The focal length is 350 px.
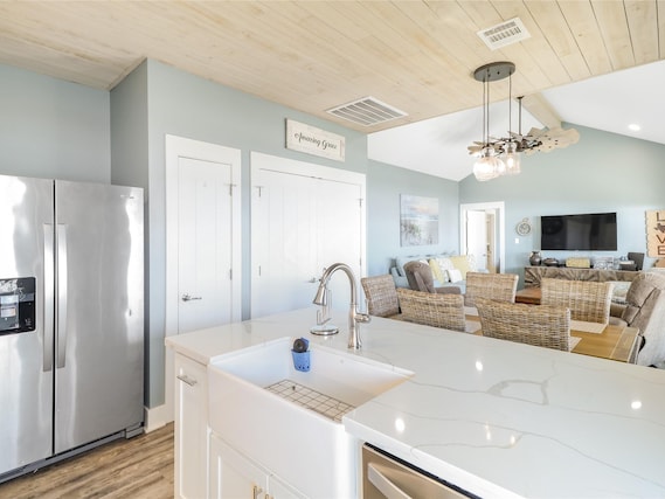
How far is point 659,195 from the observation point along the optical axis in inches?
238

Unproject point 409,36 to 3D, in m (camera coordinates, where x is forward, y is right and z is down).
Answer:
(2.29, 0.50, -1.38)

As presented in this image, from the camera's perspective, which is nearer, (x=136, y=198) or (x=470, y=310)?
(x=136, y=198)

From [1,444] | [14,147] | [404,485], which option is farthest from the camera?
[14,147]

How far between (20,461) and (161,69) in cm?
268

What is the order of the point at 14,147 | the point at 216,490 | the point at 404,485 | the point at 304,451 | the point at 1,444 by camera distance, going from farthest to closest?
the point at 14,147, the point at 1,444, the point at 216,490, the point at 304,451, the point at 404,485

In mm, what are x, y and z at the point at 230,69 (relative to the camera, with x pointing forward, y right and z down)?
(2753, -789, -1397)

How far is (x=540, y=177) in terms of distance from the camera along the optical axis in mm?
7300

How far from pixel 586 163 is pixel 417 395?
299 inches

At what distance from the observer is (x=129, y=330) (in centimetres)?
249

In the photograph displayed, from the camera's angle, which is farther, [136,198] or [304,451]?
[136,198]

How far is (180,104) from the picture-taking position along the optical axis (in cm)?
275

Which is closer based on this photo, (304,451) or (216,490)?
(304,451)

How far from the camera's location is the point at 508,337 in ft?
6.14

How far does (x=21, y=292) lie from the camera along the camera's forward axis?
207 cm

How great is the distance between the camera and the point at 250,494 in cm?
120

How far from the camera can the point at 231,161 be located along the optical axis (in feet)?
10.0

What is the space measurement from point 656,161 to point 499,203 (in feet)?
8.64

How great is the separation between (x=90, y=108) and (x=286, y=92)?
1675 millimetres

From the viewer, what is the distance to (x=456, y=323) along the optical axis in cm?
213

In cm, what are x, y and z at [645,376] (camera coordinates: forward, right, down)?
(116, 104, 42)

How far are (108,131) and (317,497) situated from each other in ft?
11.0

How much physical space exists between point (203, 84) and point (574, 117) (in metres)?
6.62
